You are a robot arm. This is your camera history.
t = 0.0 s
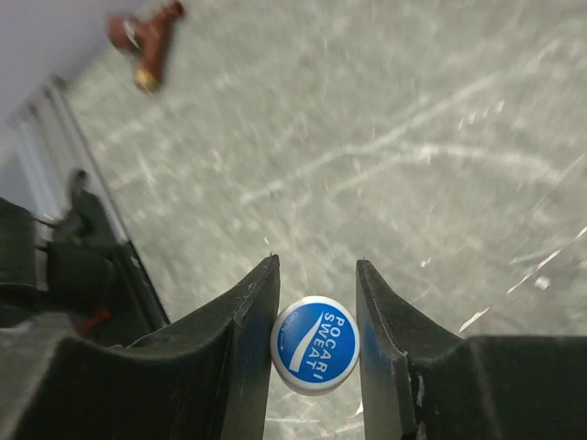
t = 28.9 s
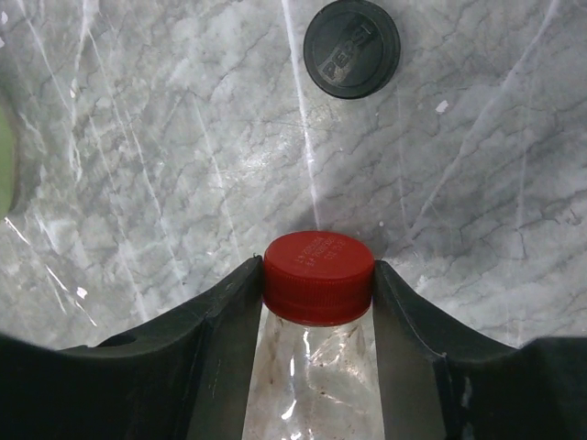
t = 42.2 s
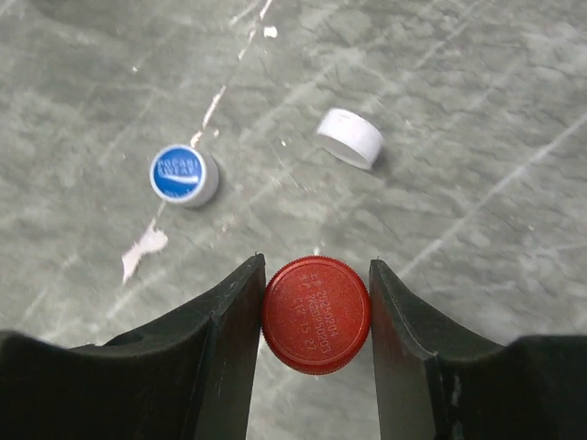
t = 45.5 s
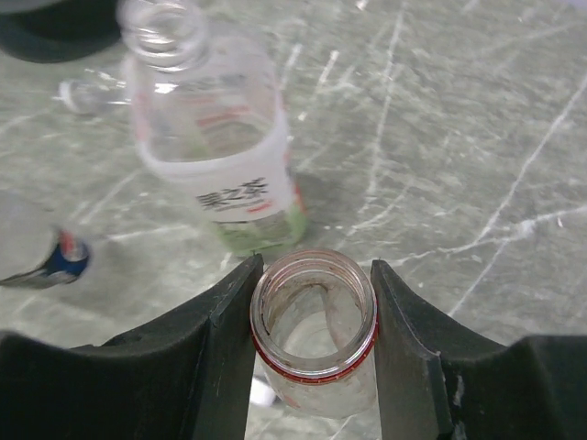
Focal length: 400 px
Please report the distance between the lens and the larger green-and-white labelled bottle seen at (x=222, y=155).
Roughly 191 mm
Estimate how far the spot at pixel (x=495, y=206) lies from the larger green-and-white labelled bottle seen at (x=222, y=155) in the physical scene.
Roughly 263 mm
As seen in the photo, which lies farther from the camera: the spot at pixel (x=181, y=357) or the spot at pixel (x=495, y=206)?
The spot at pixel (x=495, y=206)
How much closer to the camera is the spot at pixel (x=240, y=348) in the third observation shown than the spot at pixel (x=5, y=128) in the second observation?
80 mm
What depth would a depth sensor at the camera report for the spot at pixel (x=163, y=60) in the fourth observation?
Roughly 164 mm
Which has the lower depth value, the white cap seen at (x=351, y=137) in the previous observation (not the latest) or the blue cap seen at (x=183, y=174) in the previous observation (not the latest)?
The white cap
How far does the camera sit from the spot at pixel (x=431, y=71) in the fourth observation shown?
Roughly 394 mm
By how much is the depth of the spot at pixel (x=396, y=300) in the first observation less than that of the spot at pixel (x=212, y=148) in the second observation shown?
64 mm
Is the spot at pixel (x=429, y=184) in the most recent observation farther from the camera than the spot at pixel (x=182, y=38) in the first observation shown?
Nope
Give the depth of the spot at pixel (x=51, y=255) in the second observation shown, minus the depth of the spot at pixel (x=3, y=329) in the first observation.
-121 mm
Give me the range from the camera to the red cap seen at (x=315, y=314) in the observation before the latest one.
Roughly 136 mm
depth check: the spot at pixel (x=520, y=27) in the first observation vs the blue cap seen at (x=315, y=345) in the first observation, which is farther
The spot at pixel (x=520, y=27) in the first observation
